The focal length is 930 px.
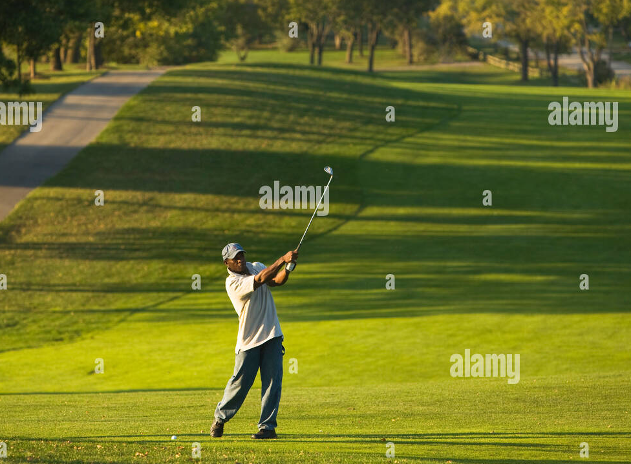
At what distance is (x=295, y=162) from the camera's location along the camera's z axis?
145ft

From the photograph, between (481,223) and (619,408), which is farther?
(481,223)

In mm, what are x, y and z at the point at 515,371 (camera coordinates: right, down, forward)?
(4370, 3058, 20522)

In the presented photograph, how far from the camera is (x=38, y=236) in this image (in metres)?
36.3

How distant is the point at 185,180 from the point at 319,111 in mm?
13042

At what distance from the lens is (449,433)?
13.3 m

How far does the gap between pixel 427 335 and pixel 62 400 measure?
32.9 ft

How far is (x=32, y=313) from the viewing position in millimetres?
29654

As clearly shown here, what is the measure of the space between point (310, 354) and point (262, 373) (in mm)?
11210

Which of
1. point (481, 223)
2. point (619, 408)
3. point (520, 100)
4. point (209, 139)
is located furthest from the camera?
point (520, 100)

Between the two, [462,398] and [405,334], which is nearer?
[462,398]

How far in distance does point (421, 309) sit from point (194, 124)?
2490 cm

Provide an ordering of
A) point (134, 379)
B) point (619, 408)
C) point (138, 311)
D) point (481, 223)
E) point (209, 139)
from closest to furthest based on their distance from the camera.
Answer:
point (619, 408), point (134, 379), point (138, 311), point (481, 223), point (209, 139)

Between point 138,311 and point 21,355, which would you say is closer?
point 21,355

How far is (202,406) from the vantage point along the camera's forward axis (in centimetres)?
1659

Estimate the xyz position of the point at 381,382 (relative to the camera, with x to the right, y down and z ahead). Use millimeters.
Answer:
(1418, 3233, 20049)

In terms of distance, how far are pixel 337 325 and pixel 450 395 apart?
9.16 metres

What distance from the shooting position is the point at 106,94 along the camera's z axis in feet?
178

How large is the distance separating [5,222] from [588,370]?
83.1 feet

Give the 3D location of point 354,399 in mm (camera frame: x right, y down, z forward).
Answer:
(712, 3045, 17047)

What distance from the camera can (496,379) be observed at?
1957cm

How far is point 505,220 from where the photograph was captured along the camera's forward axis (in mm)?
37274

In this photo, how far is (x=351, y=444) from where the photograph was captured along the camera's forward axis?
39.8 feet
